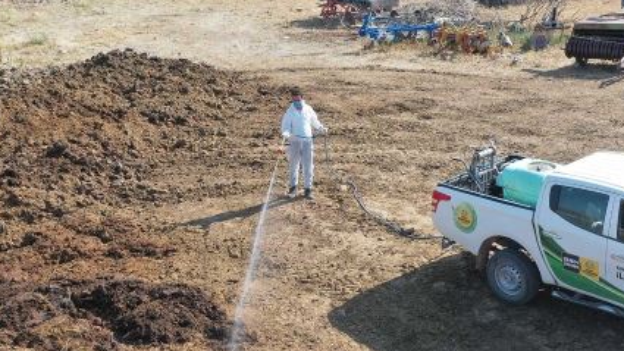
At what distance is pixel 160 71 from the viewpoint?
21032mm

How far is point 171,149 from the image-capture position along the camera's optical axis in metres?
17.6

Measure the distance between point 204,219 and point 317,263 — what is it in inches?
98.9

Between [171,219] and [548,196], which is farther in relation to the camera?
[171,219]

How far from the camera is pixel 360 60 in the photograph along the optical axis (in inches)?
973

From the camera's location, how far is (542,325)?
10.9 metres

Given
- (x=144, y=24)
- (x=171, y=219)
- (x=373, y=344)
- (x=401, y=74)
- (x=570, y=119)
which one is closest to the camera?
(x=373, y=344)

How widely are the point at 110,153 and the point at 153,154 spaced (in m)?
0.78

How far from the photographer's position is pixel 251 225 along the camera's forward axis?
14164 millimetres

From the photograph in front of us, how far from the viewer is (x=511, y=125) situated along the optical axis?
1844cm

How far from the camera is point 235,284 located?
12242mm

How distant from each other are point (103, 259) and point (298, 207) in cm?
332

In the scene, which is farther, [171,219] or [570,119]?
[570,119]

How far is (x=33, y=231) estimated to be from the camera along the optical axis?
13734mm

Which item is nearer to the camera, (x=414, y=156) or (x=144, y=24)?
(x=414, y=156)

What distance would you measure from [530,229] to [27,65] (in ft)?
52.0

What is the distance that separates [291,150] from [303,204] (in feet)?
2.90

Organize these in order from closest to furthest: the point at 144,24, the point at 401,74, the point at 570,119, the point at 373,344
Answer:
the point at 373,344 → the point at 570,119 → the point at 401,74 → the point at 144,24

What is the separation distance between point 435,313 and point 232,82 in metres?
11.2

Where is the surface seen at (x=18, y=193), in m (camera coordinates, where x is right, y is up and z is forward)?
(-4.70, -0.29, 14.99)

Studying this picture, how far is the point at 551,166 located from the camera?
11.9 meters

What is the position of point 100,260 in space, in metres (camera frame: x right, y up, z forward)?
(-2.93, -1.18, 12.91)

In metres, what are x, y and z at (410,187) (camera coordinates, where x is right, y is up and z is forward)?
(1.63, -0.20, 15.50)
